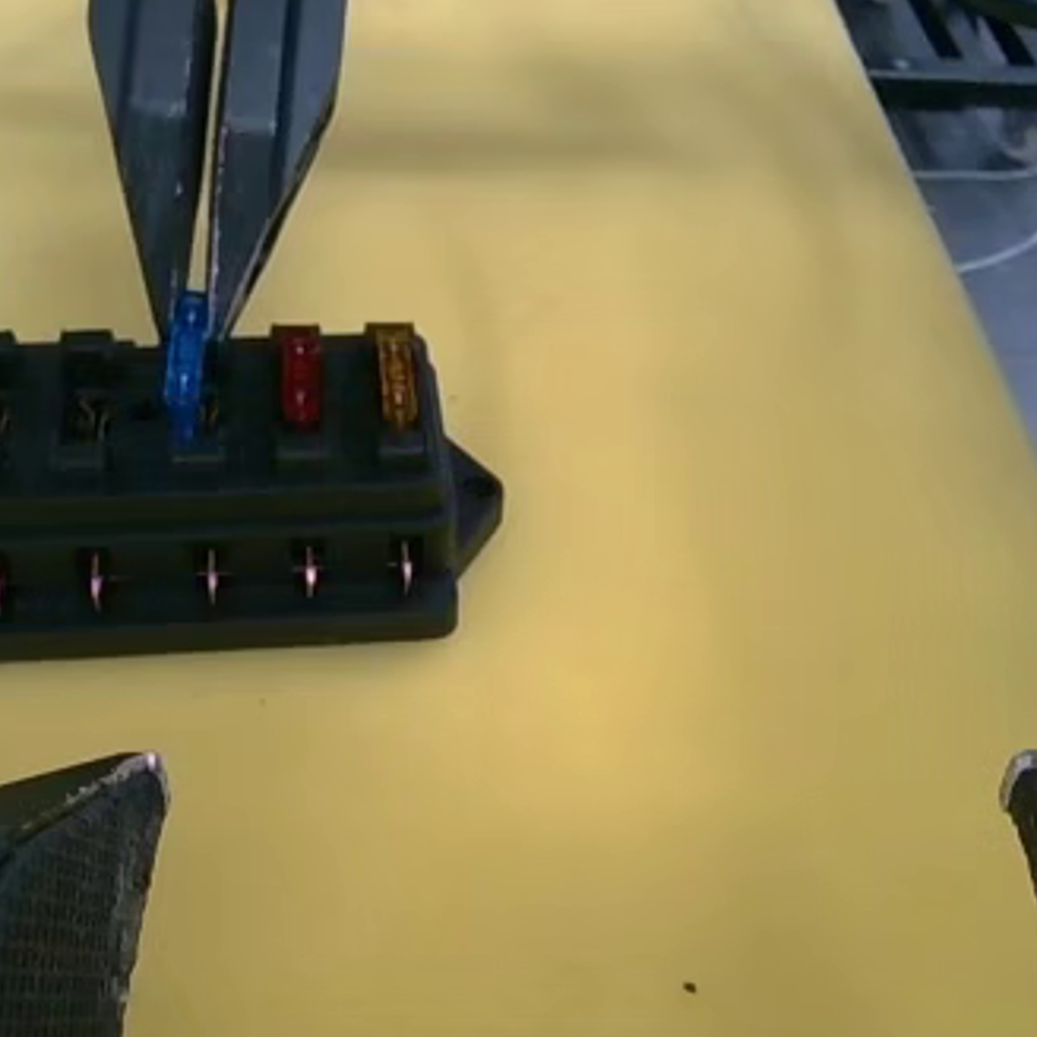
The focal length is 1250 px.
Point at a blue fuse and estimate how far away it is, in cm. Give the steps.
Position in the image: (194, 311)
Edge pixels: (178, 441), (191, 293)
Size in pixels = √((191 − 178)² + (441 − 293)²) = 149 px
Real size ≈ 2.1 cm
Depth = focal length × real size ÷ size in pixels = 1250 × 2.1 ÷ 149 = 17.6 cm
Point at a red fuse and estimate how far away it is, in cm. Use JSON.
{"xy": [298, 343], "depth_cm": 18.1}
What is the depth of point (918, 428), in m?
0.235
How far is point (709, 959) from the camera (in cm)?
17.0
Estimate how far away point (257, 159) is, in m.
0.171
